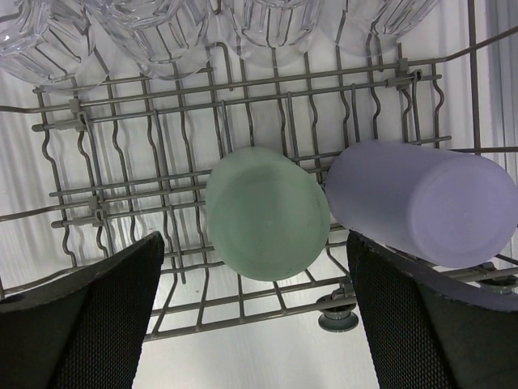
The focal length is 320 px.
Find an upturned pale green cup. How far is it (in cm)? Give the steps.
Location: (267, 212)
Edges: (206, 214), (329, 214)
Size in pixels = 329 - 206 = 123 px
Actual size ≈ 6.0 cm
Distance from the camera = focal length * actual size / size in pixels = 320 * 6.0 / 123 = 15.6 cm
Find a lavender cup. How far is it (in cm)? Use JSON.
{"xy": [421, 203], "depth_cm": 16.0}
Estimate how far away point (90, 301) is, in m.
0.085
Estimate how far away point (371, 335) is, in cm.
11.7
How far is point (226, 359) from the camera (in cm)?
31.1
